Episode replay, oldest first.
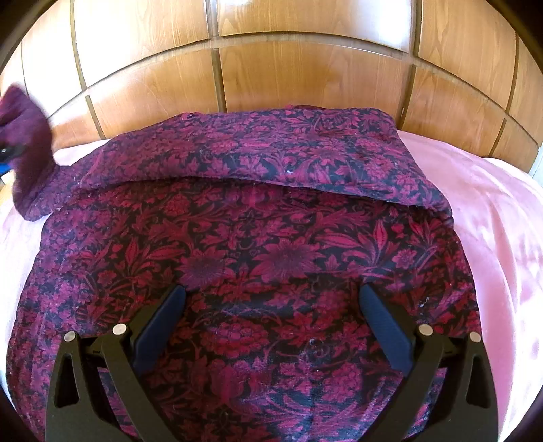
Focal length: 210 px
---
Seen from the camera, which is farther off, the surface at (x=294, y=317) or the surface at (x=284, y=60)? The surface at (x=284, y=60) is more distant.
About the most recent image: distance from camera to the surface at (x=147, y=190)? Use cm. 15.5 centimeters or so.
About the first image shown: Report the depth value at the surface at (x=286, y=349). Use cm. Close to 8.3 centimeters.
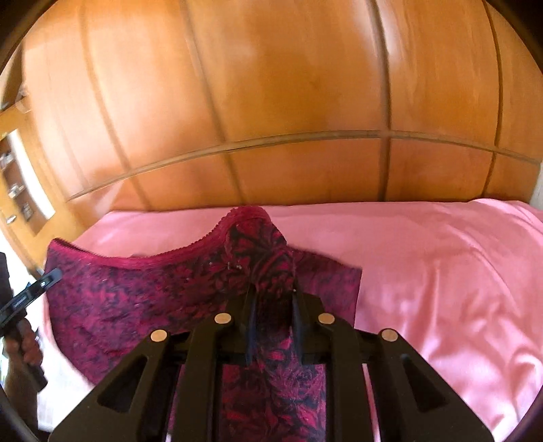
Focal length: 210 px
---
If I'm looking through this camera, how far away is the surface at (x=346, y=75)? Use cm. About 33.5 centimeters.
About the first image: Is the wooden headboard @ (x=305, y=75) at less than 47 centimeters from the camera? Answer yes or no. yes
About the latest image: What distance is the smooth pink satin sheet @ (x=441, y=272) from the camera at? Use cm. About 27.0 centimeters.
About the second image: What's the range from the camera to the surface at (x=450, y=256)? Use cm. 28.8 centimeters or so.
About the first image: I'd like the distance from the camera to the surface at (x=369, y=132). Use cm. Around 19.6 centimeters.
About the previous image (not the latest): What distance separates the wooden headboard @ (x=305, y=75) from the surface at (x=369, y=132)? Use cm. approx 23.2 centimeters
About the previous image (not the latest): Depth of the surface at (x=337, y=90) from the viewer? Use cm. Its depth is about 34.2 centimeters.
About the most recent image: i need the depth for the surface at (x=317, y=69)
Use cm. It's roughly 33.7 centimeters from the lens.
